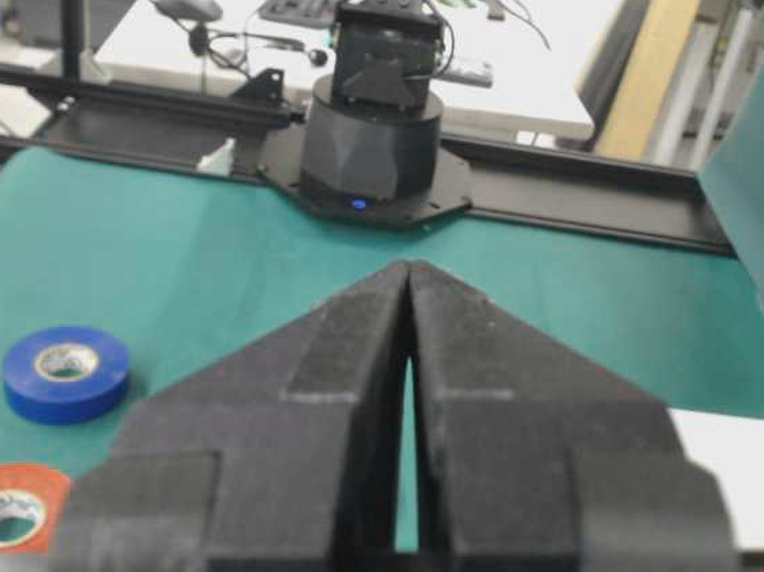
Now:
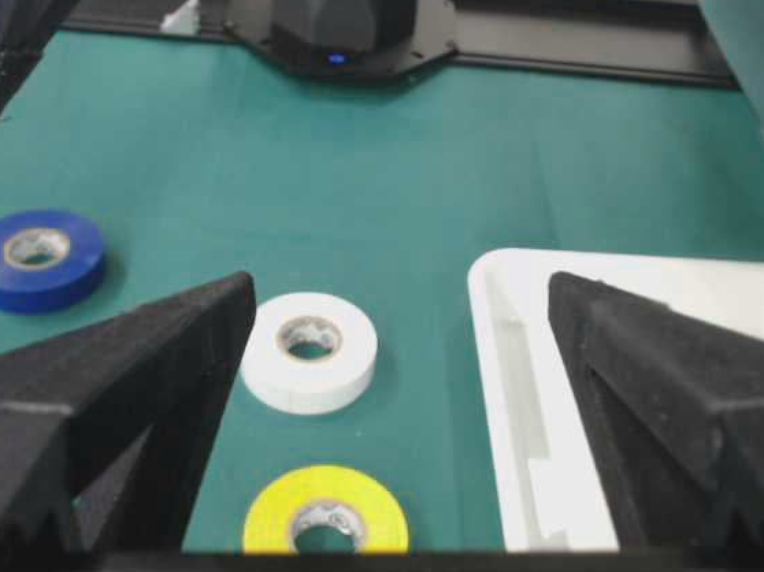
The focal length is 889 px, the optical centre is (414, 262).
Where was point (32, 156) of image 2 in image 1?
[67, 276]
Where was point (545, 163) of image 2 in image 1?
[551, 313]
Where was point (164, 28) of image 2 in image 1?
[201, 167]
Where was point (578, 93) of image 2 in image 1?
[583, 251]
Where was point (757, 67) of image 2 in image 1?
[752, 237]
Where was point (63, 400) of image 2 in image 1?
on the gripper
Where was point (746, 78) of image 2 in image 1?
[742, 248]
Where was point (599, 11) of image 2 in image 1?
[603, 177]
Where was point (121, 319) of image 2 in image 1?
on the gripper
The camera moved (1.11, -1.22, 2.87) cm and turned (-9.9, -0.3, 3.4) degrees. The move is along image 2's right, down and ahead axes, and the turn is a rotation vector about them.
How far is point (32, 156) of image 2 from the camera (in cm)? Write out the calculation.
Same point in image 1: (67, 276)
Lens distortion: small
Without the rotation = (67, 276) rotated by (9.9, 0.3, -3.4) degrees = (66, 142)
Disparity in x = 66 − 32 = 34 px
Pixels from centre = 66 − 414 = -348 px
Depth = (focal length × move right − pixels from centre × move ahead) ÷ disparity = (889 × 1.11 − (-348) × 2.87) ÷ 34 = (986.79 − (-998.76)) ÷ 34 = 1985.55 ÷ 34 = 58.4 cm
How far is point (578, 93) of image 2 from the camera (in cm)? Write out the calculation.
Same point in image 1: (583, 251)
Lens distortion: small
Without the rotation = (583, 251) rotated by (9.9, 0.3, -3.4) degrees = (585, 85)
Disparity in y = 85 − 93 = -8 px, too small to triangulate
Depth by eye ≈ 76.3 cm
